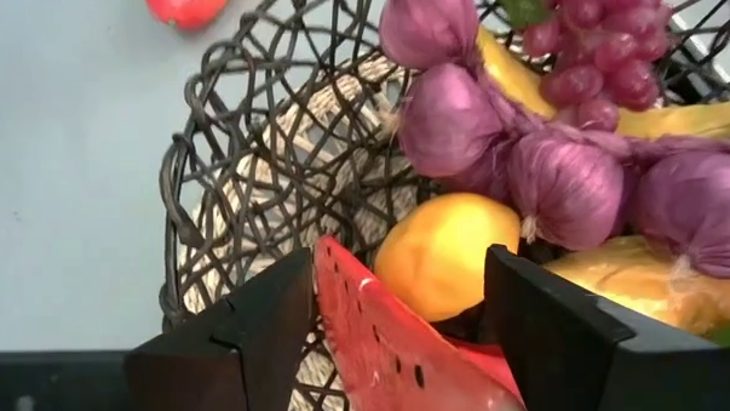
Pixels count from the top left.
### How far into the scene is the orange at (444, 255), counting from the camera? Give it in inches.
about 6.7 in

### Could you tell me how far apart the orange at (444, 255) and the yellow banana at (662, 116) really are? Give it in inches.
about 4.8 in

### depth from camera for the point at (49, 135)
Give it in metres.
about 0.306 m

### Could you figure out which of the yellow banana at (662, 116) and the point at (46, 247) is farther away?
the point at (46, 247)

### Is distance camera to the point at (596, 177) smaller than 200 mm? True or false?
true

